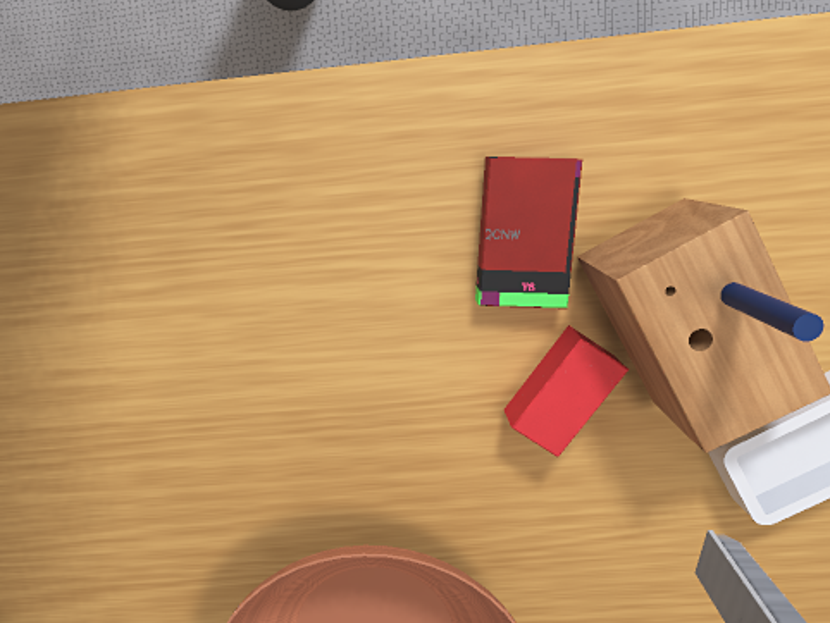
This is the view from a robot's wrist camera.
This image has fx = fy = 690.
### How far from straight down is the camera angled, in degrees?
14 degrees

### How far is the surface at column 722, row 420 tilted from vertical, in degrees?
90 degrees

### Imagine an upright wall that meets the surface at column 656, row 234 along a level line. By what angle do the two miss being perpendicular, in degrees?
90 degrees

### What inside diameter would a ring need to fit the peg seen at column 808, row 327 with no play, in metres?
0.01 m

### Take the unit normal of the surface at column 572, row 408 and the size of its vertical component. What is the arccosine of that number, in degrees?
0 degrees

